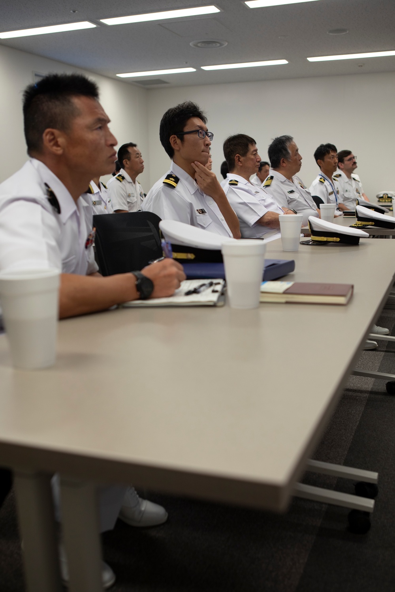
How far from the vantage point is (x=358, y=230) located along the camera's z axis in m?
2.20

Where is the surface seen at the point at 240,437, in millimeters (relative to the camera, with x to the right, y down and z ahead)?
(47, 154, 547)

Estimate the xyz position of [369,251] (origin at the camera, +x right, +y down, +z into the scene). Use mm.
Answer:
(701, -181, 2037)

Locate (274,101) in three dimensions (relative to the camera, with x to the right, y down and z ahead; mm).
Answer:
(1491, -3764, 9680)

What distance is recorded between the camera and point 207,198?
2.55m

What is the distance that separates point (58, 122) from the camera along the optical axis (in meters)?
1.36

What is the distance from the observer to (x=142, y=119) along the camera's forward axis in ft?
34.0

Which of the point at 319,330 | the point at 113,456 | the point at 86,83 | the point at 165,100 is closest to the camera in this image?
the point at 113,456

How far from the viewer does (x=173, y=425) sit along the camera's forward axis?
1.89 ft

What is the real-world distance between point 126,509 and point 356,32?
684 cm

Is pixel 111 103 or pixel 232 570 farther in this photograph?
pixel 111 103

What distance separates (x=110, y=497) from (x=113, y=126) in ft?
30.0

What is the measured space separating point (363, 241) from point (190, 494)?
2.09 meters

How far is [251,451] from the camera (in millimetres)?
515

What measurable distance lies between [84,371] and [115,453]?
0.26 metres

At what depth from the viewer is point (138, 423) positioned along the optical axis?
23.0 inches

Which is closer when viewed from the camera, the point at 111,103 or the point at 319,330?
the point at 319,330

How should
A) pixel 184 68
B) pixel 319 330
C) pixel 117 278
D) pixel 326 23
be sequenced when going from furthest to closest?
pixel 184 68
pixel 326 23
pixel 117 278
pixel 319 330

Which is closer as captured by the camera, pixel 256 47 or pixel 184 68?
pixel 256 47

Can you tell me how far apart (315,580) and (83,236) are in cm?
105

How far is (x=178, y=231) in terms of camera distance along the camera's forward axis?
131cm

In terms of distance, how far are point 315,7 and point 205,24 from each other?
131 cm

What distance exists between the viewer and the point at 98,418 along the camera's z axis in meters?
0.60
